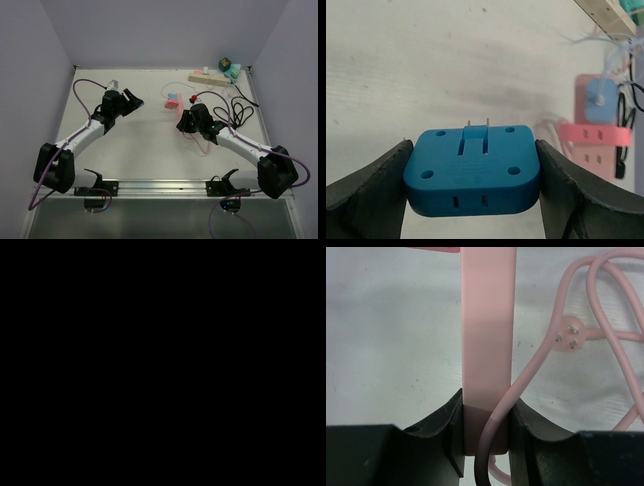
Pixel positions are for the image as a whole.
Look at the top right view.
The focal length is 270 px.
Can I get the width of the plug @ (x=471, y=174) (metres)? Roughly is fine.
about 0.06 m
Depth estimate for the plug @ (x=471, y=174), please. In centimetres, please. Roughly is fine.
about 12 cm
